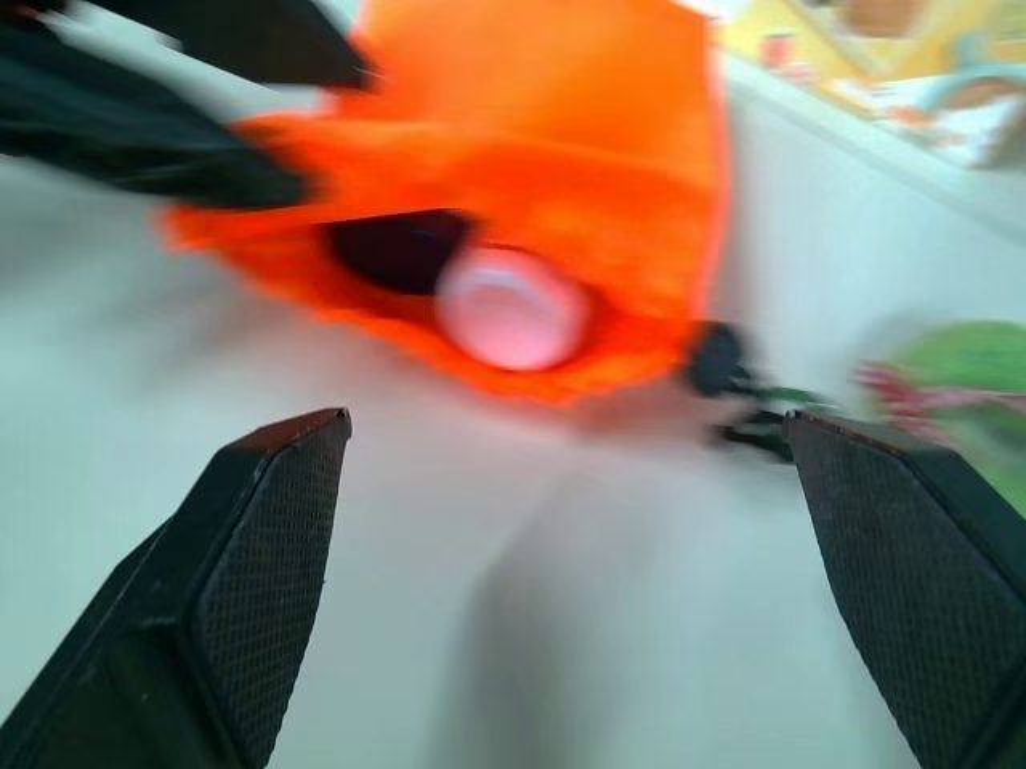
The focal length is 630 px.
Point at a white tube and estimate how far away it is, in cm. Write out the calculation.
Position in the image: (508, 306)
Edges: (443, 278), (578, 345)
Apparent size = √((578 - 443)² + (345 - 278)²) = 151 px
Actual size ≈ 3.6 cm
Depth = focal length × actual size / apparent size = 630 × 3.6 / 151 = 15.0 cm
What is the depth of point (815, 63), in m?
0.29
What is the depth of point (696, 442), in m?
0.16
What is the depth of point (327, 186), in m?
0.14
